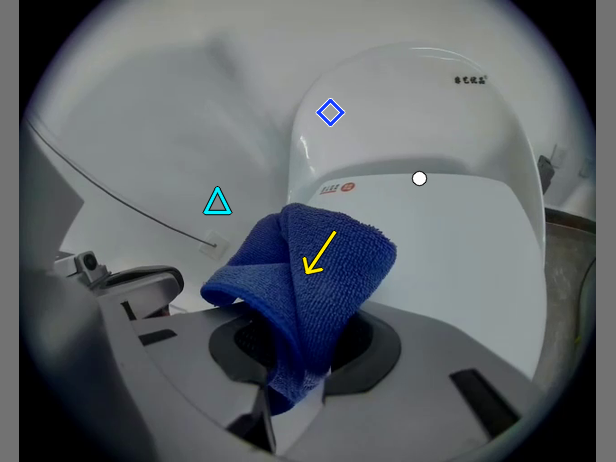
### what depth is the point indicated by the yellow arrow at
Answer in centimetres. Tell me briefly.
About 7.0 cm.

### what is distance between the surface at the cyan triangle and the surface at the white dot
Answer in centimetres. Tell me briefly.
Roughly 60.1 cm.

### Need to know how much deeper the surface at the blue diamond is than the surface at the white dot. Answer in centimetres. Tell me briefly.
About 4.0 cm further away.

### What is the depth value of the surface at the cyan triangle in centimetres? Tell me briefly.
About 47.0 cm.

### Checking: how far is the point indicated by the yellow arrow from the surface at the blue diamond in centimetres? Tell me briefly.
It comes to 24.9 cm.

